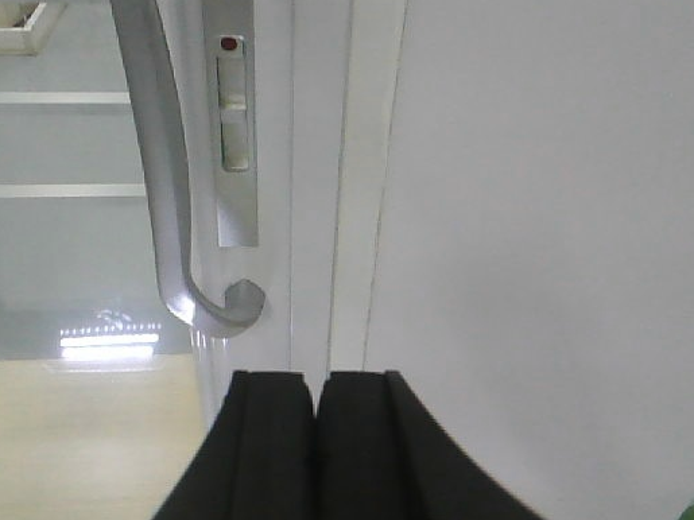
1. How far does the point at (262, 99) lie from the point of view of this shot?
Roughly 15.8 inches from the viewpoint.
2. How far does the point at (454, 426) lie from the point of view of this shot?
Roughly 25.3 inches from the viewpoint.
3. How far does the point at (677, 26) lie from the point of view of this shot?
Roughly 16.2 inches from the viewpoint.
